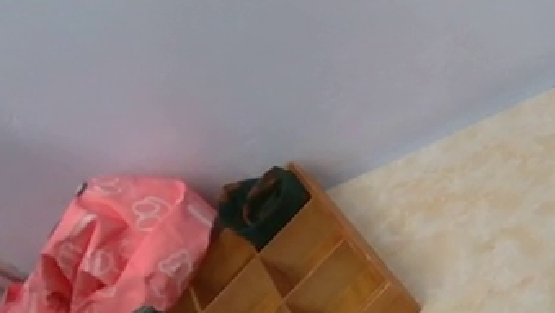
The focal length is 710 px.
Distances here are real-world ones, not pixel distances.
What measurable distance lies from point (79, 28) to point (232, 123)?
17.0 centimetres

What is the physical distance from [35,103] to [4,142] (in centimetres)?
8.4

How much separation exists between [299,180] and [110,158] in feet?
0.766

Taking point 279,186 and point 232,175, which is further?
point 232,175

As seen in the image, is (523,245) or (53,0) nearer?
(523,245)

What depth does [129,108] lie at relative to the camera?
784mm

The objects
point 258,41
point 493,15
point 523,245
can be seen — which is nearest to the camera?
point 523,245

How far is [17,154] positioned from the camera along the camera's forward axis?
2.844 ft

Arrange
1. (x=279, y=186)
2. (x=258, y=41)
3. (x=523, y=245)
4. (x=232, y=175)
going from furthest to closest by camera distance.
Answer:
(x=232, y=175), (x=279, y=186), (x=258, y=41), (x=523, y=245)

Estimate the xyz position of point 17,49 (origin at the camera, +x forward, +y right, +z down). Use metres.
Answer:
(0.752, -0.248, -0.101)

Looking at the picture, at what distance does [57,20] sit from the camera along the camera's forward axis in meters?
0.719

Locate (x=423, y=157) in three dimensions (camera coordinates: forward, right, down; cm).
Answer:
(72.0, 15.2, 0.1)

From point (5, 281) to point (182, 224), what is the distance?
0.393 meters

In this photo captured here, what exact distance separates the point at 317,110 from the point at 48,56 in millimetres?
268

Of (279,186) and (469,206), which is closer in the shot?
(469,206)

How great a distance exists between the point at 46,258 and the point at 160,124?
0.651 ft

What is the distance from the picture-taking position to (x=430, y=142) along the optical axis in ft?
2.378

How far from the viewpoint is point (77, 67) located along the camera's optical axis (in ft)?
2.484

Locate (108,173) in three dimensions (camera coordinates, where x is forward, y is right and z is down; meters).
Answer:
(0.866, -0.191, 0.022)

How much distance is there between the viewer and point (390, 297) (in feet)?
1.890

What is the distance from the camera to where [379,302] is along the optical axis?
57.5 centimetres

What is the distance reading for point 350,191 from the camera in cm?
77.0

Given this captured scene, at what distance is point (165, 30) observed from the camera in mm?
705
